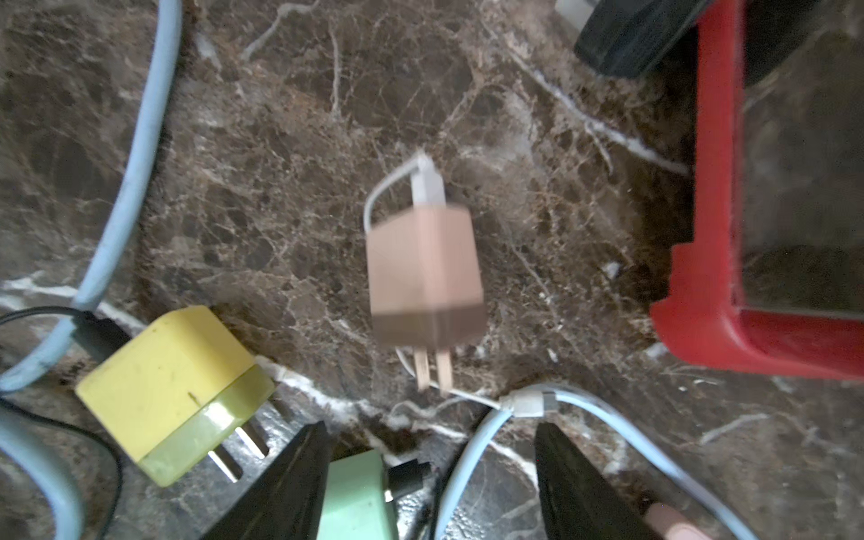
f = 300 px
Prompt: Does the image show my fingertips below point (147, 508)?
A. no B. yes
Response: A

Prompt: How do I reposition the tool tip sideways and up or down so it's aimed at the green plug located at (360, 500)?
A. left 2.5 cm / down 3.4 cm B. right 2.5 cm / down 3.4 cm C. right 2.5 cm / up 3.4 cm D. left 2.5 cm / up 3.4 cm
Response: A

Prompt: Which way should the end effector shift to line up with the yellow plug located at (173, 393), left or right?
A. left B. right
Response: A

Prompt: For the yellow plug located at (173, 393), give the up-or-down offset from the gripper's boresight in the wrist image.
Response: Up 0.7 cm.

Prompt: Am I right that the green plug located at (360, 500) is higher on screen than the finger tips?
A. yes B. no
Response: B

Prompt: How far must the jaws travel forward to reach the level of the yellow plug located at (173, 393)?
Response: 1.2 cm.

